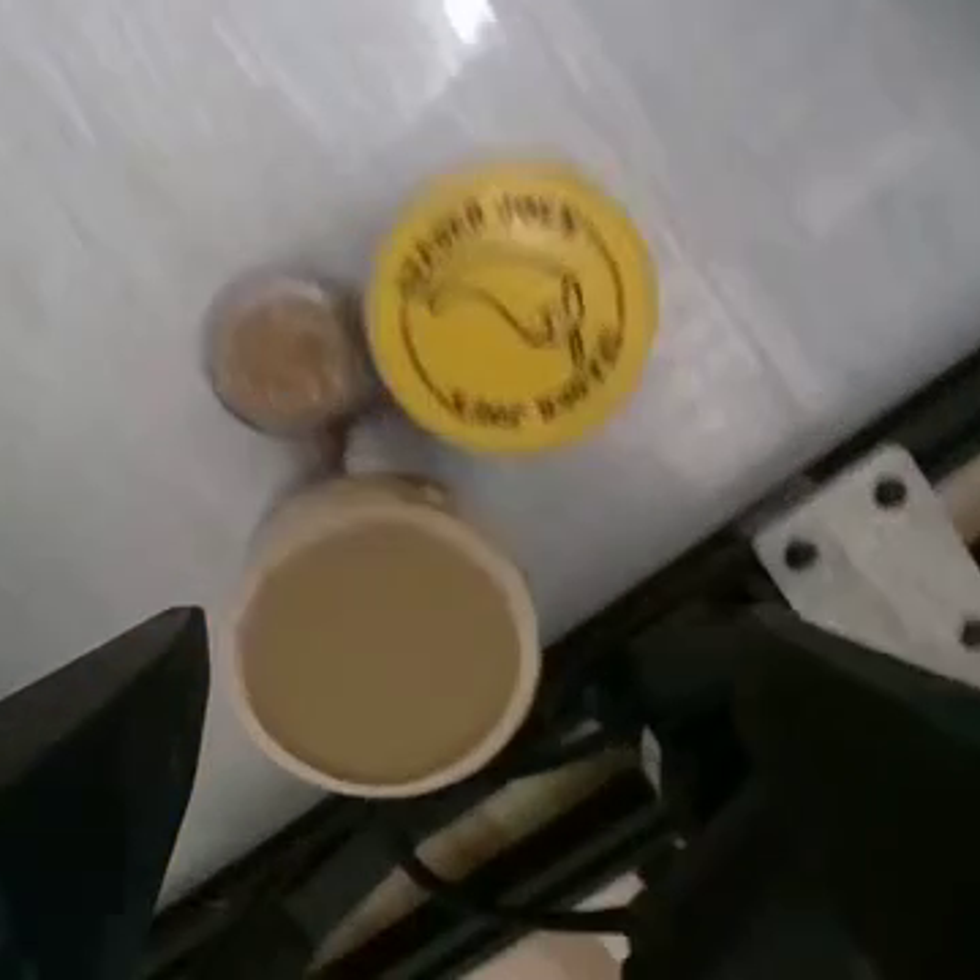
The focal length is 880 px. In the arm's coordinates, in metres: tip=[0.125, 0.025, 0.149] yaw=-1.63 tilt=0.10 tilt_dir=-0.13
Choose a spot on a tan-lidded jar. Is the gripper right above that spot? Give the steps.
Tan-lidded jar: pixel (382, 638)
Going straight down, the gripper lands at: (456, 522)
Error right in the image ≈ -0.014 m
Error up in the image ≈ -0.023 m
Image right, in the arm's axes = (cos(yaw), sin(yaw)) = (cos(-1.63), sin(-1.63)) = (-0.059, -0.998)
Image up, in the arm's axes = (-sin(yaw), cos(yaw)) = (0.998, -0.059)
Move = error right × image right + error up × image up = -0.014 × (-0.059, -0.998) + (-0.023) × (0.998, -0.059) = (-0.022, 0.015) m
Goal = tip + move = (0.125, 0.025) + (-0.022, 0.015) = (0.103, 0.040) m
Distance to move = √((-0.022)² + 0.015²) = 0.027 m
Lined up (within 0.02 m)? 0.027 ≥ 0.02, so no
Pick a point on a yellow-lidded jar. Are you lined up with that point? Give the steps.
Yellow-lidded jar: pixel (510, 303)
Going straight down, the gripper lands at: (456, 522)
Error right in the image ≈ 0.008 m
Error up in the image ≈ 0.039 m
Image right, in the arm's axes = (cos(yaw), sin(yaw)) = (cos(-1.63), sin(-1.63)) = (-0.059, -0.998)
Image up, in the arm's axes = (-sin(yaw), cos(yaw)) = (0.998, -0.059)
Move = error right × image right + error up × image up = 0.008 × (-0.059, -0.998) + 0.039 × (0.998, -0.059) = (0.038, -0.010) m
Goal = tip + move = (0.125, 0.025) + (0.038, -0.010) = (0.163, 0.015) m
Distance to move = √(0.038² + (-0.010)²) = 0.039 m
Lined up (within 0.02 m)? 0.039 ≥ 0.02, so no
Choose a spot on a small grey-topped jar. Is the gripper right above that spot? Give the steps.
Small grey-topped jar: pixel (287, 349)
Going straight down, the gripper lands at: (456, 522)
Error right in the image ≈ -0.036 m
Error up in the image ≈ 0.026 m
Image right, in the arm's axes = (cos(yaw), sin(yaw)) = (cos(-1.63), sin(-1.63)) = (-0.059, -0.998)
Image up, in the arm's axes = (-sin(yaw), cos(yaw)) = (0.998, -0.059)
Move = error right × image right + error up × image up = -0.036 × (-0.059, -0.998) + 0.026 × (0.998, -0.059) = (0.028, 0.034) m
Goal = tip + move = (0.125, 0.025) + (0.028, 0.034) = (0.153, 0.059) m
Distance to move = √(0.028² + 0.034²) = 0.044 m
Lined up (within 0.02 m)? 0.044 ≥ 0.02, so no
